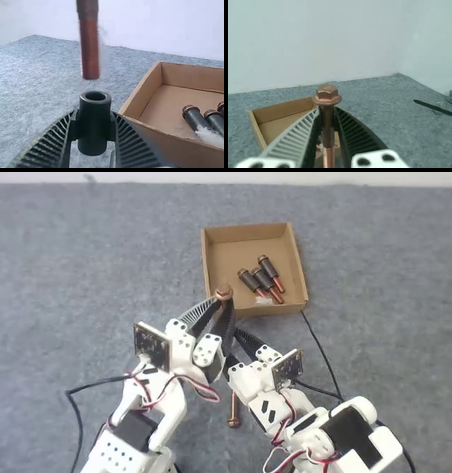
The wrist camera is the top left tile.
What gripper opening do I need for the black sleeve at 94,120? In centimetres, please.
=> About 2.0 centimetres.
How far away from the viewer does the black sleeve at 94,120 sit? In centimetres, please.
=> About 11.0 centimetres.
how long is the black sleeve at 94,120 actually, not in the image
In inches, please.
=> About 1.5 inches.
